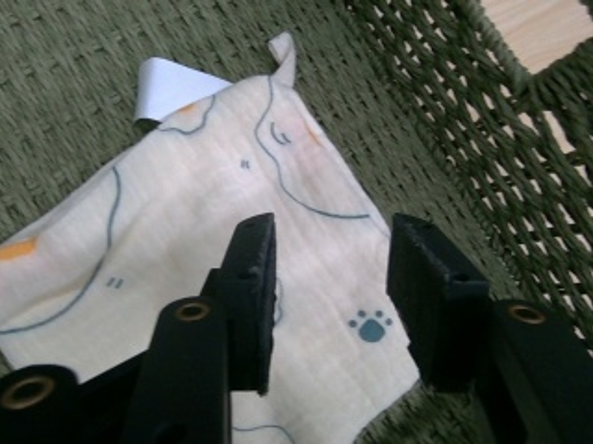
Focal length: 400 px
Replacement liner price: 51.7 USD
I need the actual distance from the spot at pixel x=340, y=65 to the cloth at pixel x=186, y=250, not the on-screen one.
Approx. 4.8in

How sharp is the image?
The image is somewhat soft and slightly grainy, but the main shapes are clear.

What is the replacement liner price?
51.7 USD

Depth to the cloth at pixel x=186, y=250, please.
Approx. 6.3in

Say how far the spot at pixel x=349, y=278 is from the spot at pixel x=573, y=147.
Approx. 3.9in

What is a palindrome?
A palindrome is a word or phrase that reads the same forwards and backwards, such as "level".

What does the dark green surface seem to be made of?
It seems to be made of woven cord or wicker-like strands.

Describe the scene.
A whitish cloth with blue-grey line drawings and a paw print lies on a dark green woven surface. Black gripper fingers reach in from the bottom of the view. A pale wood-look surface shows at the top right.

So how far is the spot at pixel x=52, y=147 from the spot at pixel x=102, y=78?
Approx. 1.5in

